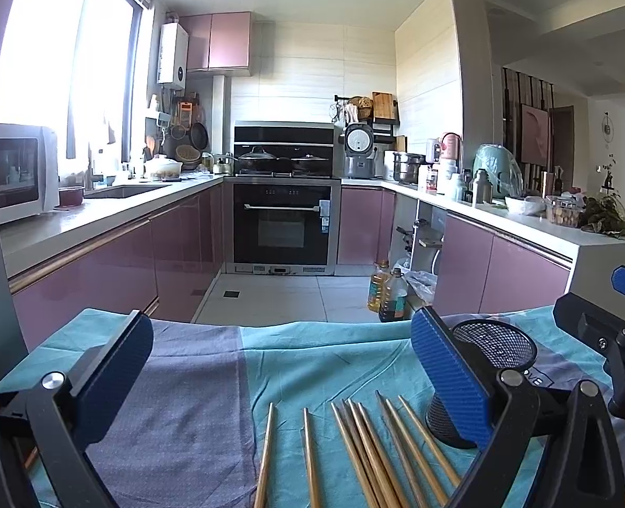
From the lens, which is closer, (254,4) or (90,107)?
(90,107)

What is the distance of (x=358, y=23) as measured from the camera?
2453 mm

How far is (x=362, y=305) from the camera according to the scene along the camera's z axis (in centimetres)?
217.9

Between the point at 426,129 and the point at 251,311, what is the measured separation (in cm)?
186.2

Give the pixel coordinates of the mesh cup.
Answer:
[506, 346]

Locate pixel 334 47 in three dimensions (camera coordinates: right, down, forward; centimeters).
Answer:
(25.5, -194.8, 260.9)

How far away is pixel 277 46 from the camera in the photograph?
8.369ft

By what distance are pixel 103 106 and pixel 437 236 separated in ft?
7.25

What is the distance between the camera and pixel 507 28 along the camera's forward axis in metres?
2.06

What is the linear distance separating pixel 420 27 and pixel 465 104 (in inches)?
37.41

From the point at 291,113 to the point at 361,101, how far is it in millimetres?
666

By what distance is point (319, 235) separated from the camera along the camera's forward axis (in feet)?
8.47

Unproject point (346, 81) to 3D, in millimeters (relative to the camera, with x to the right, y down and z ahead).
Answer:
(354, -1618, 2728)

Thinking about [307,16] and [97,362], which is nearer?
[97,362]

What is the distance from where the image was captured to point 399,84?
2711 millimetres

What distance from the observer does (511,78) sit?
292.3 cm

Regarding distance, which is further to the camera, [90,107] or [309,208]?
[309,208]

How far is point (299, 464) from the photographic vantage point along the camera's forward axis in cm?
22.3
